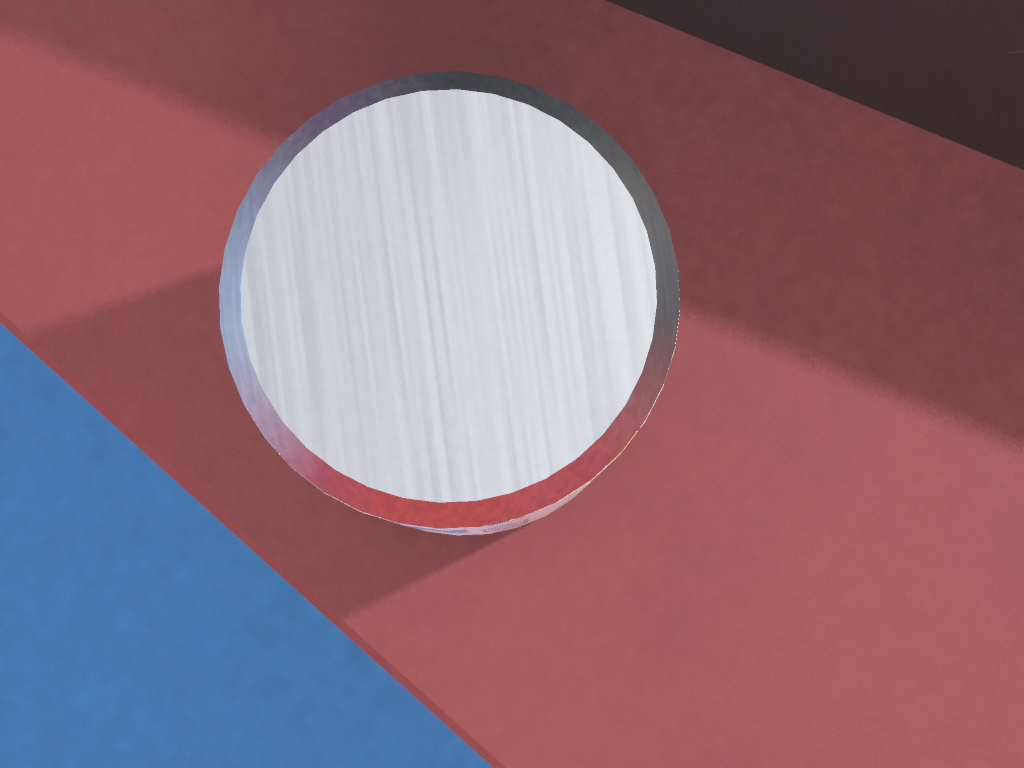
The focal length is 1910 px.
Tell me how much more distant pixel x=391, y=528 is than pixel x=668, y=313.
Roughly 105 millimetres farther from the camera.
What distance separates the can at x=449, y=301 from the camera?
Around 303 millimetres.
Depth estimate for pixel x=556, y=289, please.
Around 303 millimetres.
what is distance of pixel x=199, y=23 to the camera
419 millimetres from the camera.
